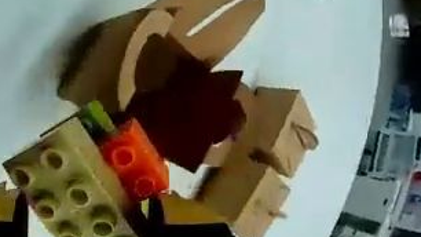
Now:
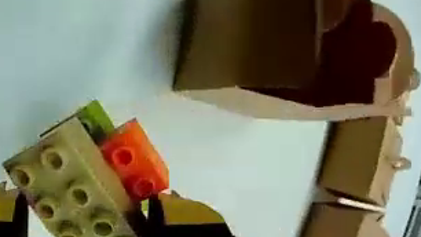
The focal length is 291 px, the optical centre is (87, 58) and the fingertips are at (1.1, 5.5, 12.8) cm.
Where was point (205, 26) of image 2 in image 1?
[94, 60]
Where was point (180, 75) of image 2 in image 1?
[67, 90]
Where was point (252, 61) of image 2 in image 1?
[113, 97]
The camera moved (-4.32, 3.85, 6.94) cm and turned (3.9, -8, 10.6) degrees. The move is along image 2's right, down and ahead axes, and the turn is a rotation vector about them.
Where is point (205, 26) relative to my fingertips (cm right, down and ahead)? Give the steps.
Match in image 1: (94, 60)
Lens distortion: too large to triangulate
Estimated depth ≈ 20.4 cm
Right of the camera ≈ 8.8 cm
Down from the camera ≈ -2.4 cm
From the fingertips = (right, down, depth) - fingertips = (8.8, -2.4, 20.4) - (1.1, 5.5, 12.8) = (7.7, -7.9, 7.6) cm
Between the fingers? no
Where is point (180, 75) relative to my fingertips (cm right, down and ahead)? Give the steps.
Match in image 1: (67, 90)
Lens distortion: too large to triangulate
Estimated depth ≈ 21.9 cm
Right of the camera ≈ 7.3 cm
Down from the camera ≈ 1.3 cm
From the fingertips = (right, down, depth) - fingertips = (7.3, 1.3, 21.9) - (1.1, 5.5, 12.8) = (6.2, -4.2, 9.1) cm
Between the fingers? no
